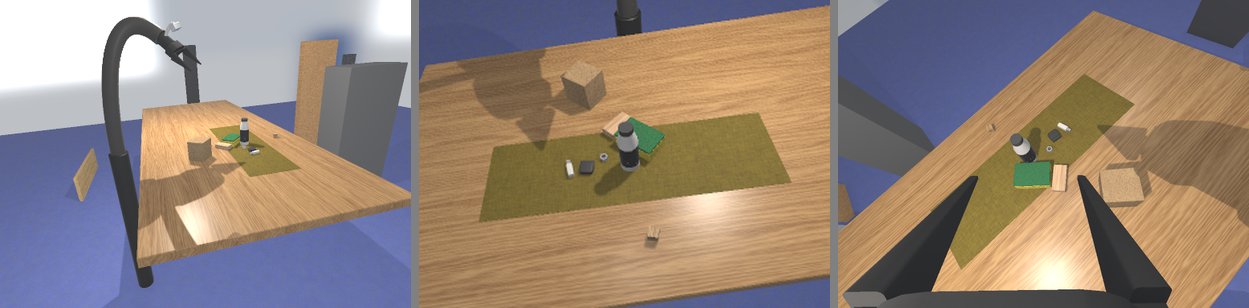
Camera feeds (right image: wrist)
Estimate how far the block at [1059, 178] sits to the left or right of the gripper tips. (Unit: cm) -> right 6.2 centimetres
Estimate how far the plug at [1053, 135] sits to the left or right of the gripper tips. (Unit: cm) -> right 5.2 centimetres
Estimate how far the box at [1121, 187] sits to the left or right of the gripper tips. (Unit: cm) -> right 18.1 centimetres
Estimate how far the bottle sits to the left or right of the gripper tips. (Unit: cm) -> left 3.2 centimetres
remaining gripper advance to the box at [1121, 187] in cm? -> roughly 20.4 centimetres
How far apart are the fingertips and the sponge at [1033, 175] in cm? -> roughly 36.1 centimetres
